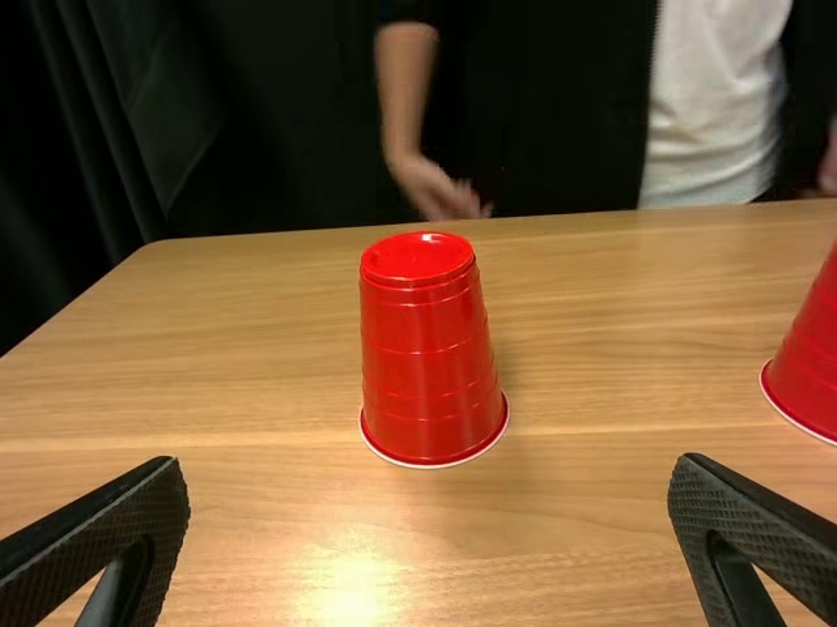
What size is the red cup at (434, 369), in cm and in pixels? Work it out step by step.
Real size ~ 13.4 cm
Edges: (434, 233), (434, 466)
Size in the image = 466 - 233 = 233 px
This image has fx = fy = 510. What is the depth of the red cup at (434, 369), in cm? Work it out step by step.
Depth = focal length * real size / size in the image = 510 * 13.4 / 233 = 29.3 cm
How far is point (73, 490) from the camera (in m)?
0.30
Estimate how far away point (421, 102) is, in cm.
63.6
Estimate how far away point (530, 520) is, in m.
0.26
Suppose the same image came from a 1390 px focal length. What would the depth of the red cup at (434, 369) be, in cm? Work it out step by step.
Depth = focal length * real size / size in the image = 1390 * 13.4 / 233 = 79.9 cm
